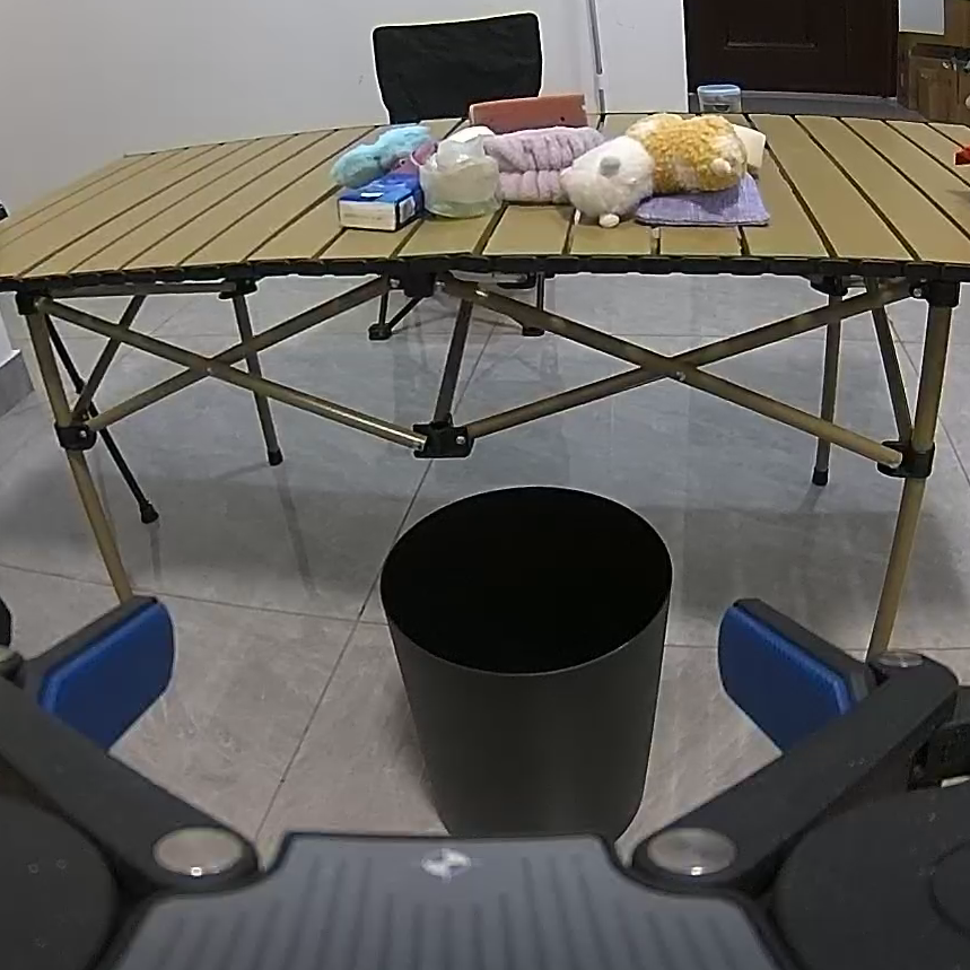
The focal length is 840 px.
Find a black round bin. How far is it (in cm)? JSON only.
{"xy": [525, 604], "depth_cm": 75.0}
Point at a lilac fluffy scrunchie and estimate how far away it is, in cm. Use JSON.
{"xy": [532, 155], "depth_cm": 63.8}
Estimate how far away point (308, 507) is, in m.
1.188
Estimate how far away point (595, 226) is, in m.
0.592
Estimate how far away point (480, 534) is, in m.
0.707
